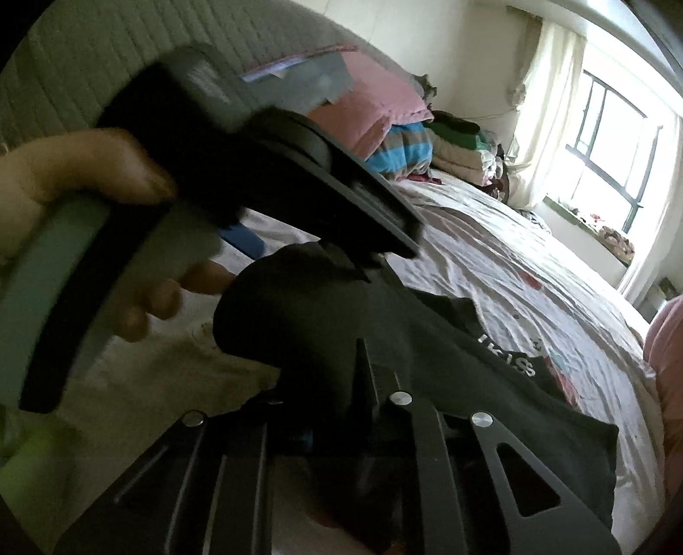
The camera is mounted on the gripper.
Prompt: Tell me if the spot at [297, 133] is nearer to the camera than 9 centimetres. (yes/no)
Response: yes

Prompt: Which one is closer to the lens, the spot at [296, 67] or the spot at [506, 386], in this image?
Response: the spot at [296, 67]

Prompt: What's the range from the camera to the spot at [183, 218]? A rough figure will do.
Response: 8 centimetres

